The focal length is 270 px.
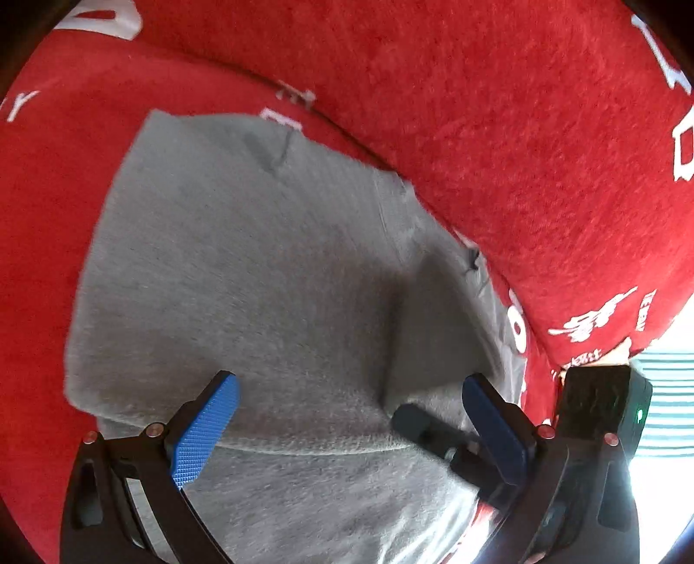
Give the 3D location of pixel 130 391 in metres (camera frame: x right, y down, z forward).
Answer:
(-0.090, 0.040, 0.076)

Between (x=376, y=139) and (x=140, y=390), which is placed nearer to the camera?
(x=140, y=390)

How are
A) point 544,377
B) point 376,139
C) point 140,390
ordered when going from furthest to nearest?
1. point 544,377
2. point 376,139
3. point 140,390

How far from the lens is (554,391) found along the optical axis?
1.975 ft

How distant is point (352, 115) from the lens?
0.166 metres

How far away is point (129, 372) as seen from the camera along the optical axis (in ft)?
0.252

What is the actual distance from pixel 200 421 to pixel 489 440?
0.329 ft

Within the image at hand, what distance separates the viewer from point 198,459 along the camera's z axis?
65 mm

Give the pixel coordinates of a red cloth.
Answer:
[498,129]

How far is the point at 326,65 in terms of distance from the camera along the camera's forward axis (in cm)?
12.7

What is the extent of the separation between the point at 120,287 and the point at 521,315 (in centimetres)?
49.7

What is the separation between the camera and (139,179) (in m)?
0.085

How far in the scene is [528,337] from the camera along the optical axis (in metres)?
0.418

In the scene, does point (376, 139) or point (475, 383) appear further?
point (376, 139)

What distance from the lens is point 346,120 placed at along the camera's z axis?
0.562 ft

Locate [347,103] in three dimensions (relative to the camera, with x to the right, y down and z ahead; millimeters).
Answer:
(-2, -137, 157)

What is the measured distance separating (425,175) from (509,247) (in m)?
0.136
